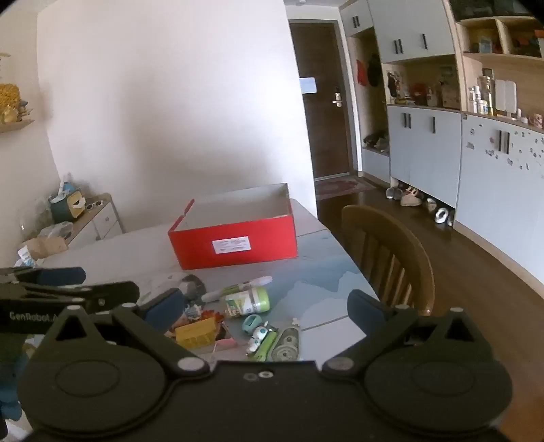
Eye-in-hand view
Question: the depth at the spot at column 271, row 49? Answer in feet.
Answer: 4 feet

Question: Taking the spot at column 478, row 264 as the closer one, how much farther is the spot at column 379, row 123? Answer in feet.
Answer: 5 feet

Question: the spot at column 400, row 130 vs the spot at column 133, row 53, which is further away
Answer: the spot at column 400, row 130

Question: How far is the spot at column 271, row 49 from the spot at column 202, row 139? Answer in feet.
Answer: 2 feet

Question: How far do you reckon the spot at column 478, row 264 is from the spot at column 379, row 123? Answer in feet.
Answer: 7 feet

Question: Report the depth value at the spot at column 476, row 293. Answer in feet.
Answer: 4 feet

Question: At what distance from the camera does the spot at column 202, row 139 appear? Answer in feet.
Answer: 4 feet

